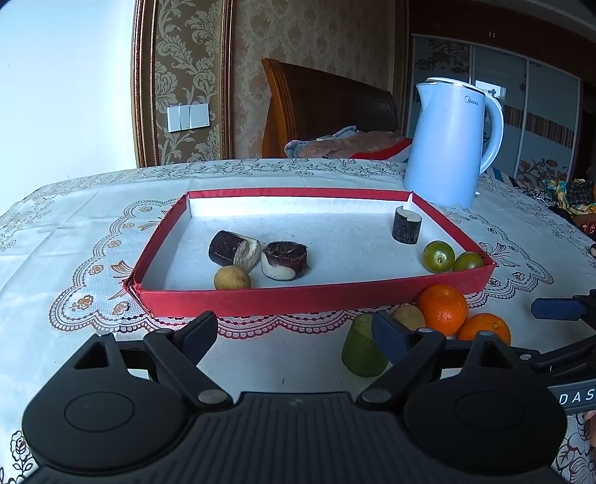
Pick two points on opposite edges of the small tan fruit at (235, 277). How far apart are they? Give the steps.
Real size ≈ 2.8 cm
Edge pixels: (214, 277), (249, 277)
Size in pixels = 249 − 214 = 35 px
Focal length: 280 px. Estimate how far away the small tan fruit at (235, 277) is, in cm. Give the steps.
Depth = focal length × real size ÷ size in pixels = 280 × 2.8 ÷ 35 = 22.4 cm
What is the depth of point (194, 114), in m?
0.873
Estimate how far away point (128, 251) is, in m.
0.274
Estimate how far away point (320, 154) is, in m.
1.112
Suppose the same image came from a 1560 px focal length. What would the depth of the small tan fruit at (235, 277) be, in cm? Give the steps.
Depth = focal length × real size ÷ size in pixels = 1560 × 2.8 ÷ 35 = 124.8 cm
